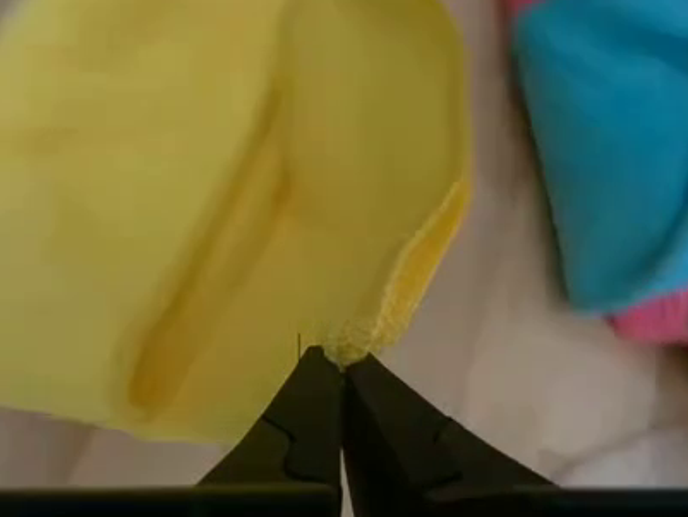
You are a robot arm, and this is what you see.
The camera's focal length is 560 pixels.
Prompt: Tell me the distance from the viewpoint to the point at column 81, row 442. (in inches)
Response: 6.7 in, roughly.

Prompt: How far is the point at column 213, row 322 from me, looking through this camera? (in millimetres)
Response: It's roughly 188 mm from the lens.

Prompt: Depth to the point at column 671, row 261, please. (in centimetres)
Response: It's 23.6 cm away.

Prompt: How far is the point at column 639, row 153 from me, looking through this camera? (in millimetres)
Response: It's about 250 mm away.

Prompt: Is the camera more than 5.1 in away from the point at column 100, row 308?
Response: Yes

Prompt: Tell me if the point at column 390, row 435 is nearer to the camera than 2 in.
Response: No

